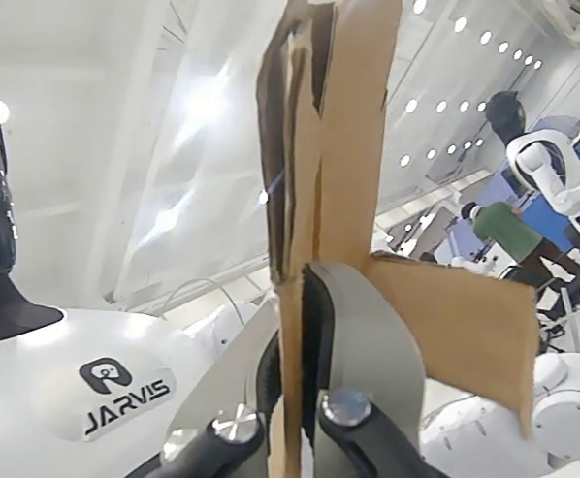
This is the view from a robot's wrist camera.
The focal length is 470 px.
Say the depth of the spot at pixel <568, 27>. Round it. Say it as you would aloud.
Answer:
Seven hundred twenty-six centimetres.
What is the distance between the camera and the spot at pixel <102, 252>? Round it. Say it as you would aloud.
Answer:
Five hundred forty-five centimetres.
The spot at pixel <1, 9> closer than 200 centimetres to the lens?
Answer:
No.
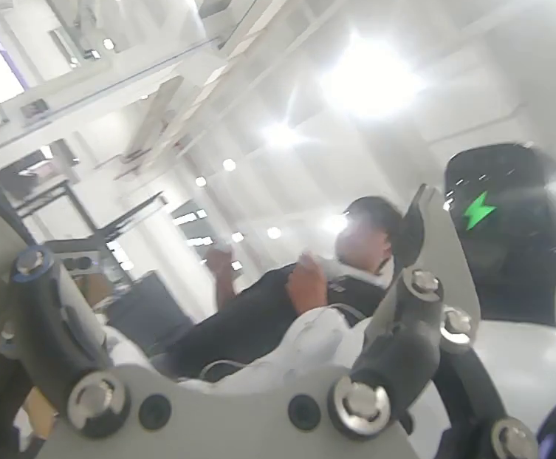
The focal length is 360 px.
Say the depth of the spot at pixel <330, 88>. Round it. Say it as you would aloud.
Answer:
Five hundred eighty-three centimetres.
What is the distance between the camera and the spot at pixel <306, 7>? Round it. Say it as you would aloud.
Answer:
Five hundred thirty-two centimetres.
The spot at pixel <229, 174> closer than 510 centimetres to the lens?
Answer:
No.
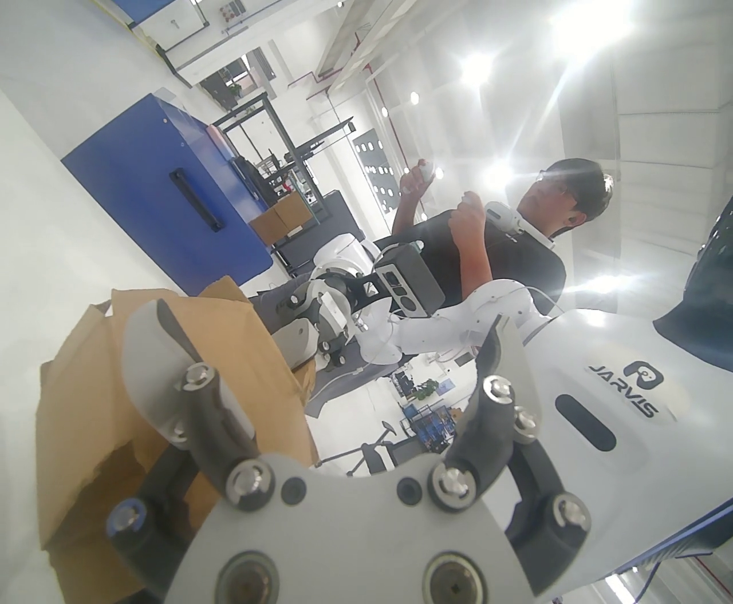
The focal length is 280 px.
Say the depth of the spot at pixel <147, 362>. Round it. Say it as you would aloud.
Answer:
Eight centimetres.
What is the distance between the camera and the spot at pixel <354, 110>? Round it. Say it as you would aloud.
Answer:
Six hundred ninety-six centimetres.
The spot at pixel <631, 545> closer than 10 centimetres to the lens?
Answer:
No.
